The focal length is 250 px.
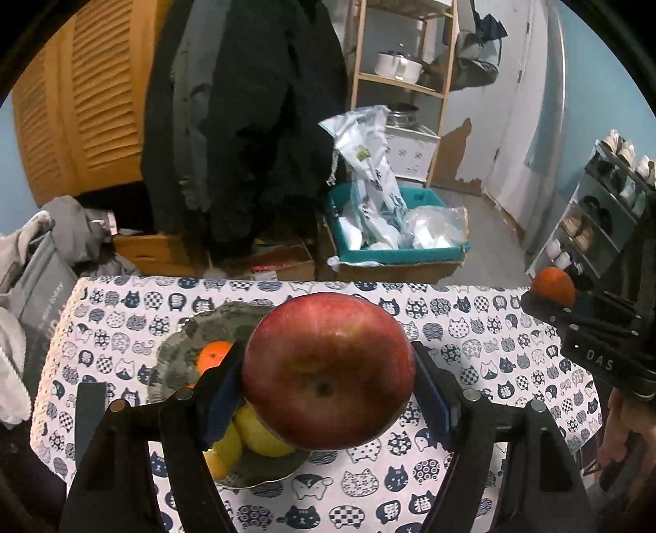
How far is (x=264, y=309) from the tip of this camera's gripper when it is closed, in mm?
244

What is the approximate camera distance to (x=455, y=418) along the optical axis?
64 mm

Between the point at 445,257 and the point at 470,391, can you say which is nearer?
the point at 470,391

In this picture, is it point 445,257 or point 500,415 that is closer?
point 500,415

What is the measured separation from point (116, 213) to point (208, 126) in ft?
2.112

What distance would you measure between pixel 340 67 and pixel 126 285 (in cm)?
76.3

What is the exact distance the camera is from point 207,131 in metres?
0.397

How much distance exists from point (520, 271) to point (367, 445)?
1.390 metres

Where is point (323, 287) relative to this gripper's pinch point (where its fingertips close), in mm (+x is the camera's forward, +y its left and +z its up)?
(278, 4, 17)

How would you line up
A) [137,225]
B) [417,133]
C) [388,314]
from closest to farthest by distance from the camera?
[388,314]
[417,133]
[137,225]

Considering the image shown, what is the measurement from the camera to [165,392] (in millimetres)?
273

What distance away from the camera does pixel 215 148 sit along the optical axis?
40.9 cm

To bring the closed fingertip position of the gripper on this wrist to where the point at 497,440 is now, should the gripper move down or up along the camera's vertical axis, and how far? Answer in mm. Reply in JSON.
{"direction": "down", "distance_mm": 20}

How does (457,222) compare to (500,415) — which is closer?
(500,415)

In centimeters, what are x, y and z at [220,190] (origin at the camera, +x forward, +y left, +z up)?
(47.1, 22.1, 18.0)

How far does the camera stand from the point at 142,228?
0.711 metres

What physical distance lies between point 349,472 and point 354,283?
0.289 m

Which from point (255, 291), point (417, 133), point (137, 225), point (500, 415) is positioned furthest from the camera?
point (137, 225)

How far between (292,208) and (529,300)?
578 mm

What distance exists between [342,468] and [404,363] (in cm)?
23.7

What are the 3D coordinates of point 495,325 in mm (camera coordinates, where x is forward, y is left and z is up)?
(405, -331, -96)

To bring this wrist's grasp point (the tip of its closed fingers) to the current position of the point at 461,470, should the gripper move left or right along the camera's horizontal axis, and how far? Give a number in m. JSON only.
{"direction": "right", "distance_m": 0.035}

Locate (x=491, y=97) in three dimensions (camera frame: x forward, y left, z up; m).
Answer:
(1.090, -1.109, 1.203)

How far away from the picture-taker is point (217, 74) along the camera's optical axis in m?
0.328

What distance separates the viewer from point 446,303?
0.410 metres

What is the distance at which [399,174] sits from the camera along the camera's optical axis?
736mm

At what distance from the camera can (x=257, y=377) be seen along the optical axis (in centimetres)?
8.3
